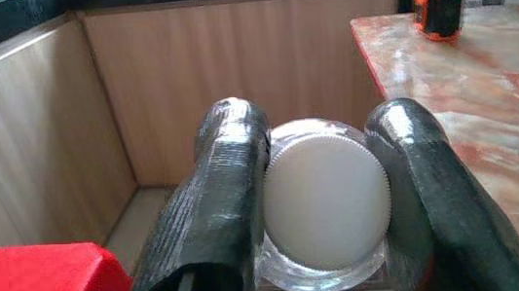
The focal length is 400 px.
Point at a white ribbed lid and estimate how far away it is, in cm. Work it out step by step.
Position in the image: (326, 203)
Opposite edges: (327, 135), (327, 270)
Size in the image = 270 - 135 = 135 px
True size ≈ 2.7 cm
Depth = focal length · true size / size in the image = 400 · 2.7 / 135 = 8.0 cm
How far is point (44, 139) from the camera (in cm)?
100.6
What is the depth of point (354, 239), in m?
0.078
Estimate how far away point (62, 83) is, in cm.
109.8
